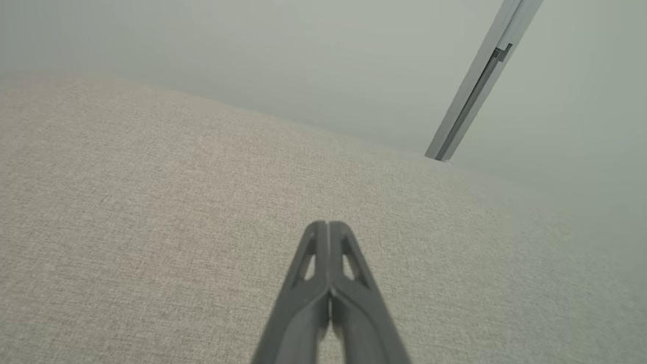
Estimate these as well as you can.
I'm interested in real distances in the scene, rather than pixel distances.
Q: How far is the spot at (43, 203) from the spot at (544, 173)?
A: Around 95.1 cm
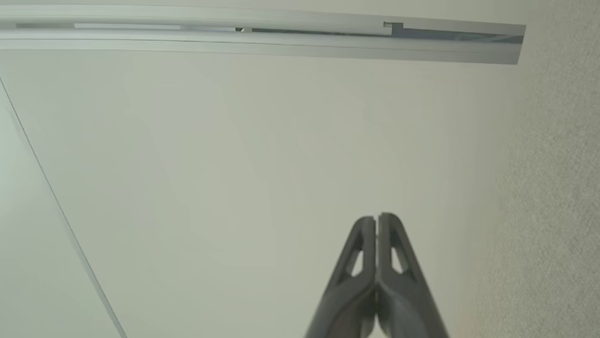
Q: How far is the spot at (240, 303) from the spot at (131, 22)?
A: Around 73.8 cm
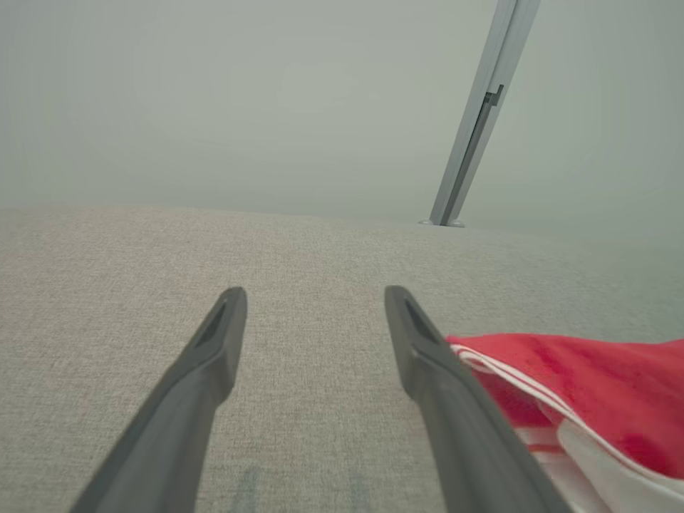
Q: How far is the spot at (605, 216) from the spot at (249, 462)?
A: Around 94.0 cm
